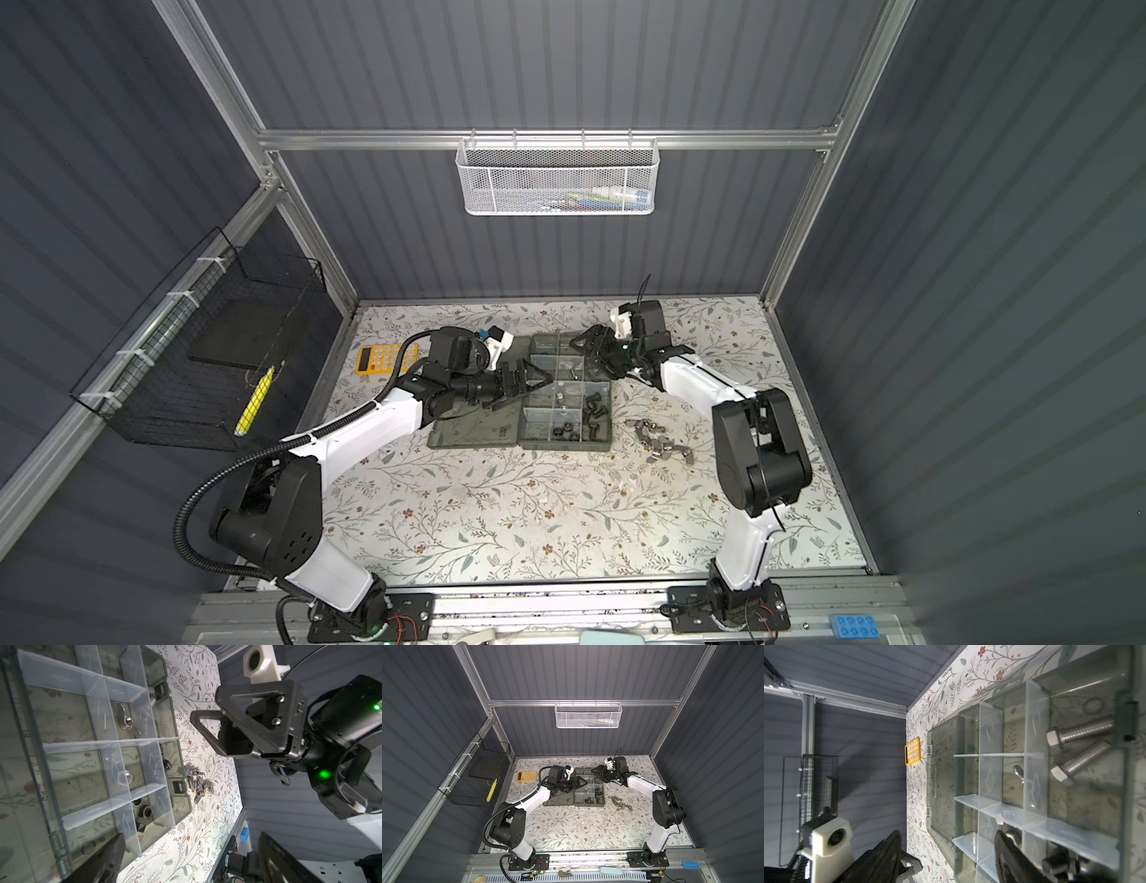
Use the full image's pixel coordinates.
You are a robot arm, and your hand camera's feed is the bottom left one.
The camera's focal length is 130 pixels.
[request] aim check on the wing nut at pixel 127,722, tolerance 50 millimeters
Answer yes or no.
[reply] no
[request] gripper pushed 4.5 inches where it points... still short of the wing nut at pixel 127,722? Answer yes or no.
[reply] yes
